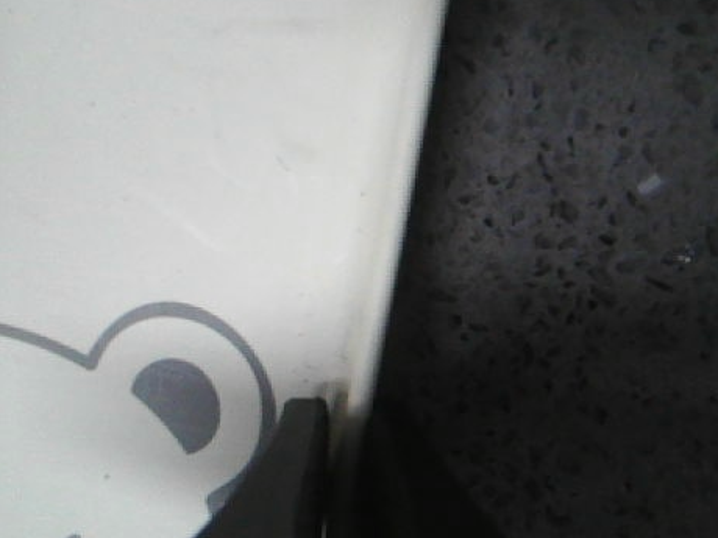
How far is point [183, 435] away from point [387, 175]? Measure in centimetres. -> approx 5.7 centimetres
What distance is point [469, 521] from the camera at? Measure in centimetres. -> 8.4 centimetres from the camera.
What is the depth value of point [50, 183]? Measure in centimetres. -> Estimated at 13.4 centimetres.
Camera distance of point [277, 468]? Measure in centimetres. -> 9.3 centimetres.
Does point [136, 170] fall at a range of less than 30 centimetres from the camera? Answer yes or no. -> yes
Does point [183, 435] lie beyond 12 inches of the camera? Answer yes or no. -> no
